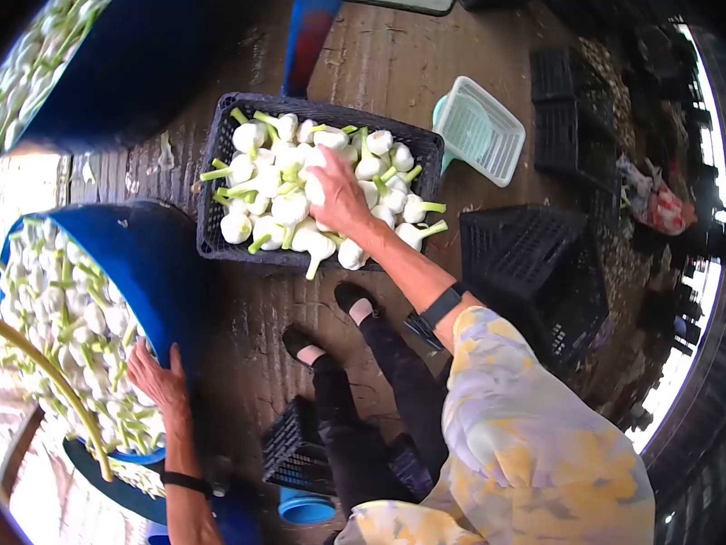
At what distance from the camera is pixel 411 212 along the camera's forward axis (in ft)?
1.730

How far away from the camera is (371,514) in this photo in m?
0.171

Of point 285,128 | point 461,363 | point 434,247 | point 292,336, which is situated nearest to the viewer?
point 461,363

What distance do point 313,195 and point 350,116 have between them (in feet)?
0.619

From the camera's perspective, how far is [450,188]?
91.2 cm

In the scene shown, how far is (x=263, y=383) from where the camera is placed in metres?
0.895

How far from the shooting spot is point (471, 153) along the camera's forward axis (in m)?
0.787

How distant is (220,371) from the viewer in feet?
2.742

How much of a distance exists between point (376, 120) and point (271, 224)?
0.901 feet

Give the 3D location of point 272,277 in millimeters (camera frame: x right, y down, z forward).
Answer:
(-274, 14, 814)

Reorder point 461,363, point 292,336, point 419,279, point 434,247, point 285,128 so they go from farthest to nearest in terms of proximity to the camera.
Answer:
point 434,247, point 292,336, point 285,128, point 419,279, point 461,363

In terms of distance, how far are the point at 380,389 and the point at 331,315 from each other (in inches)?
15.76

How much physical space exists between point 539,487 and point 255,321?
846 millimetres

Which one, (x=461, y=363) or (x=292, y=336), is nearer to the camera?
(x=461, y=363)

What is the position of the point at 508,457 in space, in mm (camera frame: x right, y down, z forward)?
(81, 102, 113)

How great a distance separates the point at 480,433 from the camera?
0.440 ft

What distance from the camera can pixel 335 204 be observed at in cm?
37.6

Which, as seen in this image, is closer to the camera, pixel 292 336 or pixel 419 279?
pixel 419 279

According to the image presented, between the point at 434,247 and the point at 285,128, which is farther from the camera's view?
the point at 434,247

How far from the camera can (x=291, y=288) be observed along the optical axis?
840mm

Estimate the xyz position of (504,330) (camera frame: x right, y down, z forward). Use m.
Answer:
(0.153, 0.061, 0.268)

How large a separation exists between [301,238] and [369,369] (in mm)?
681

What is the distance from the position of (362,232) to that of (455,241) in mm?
676
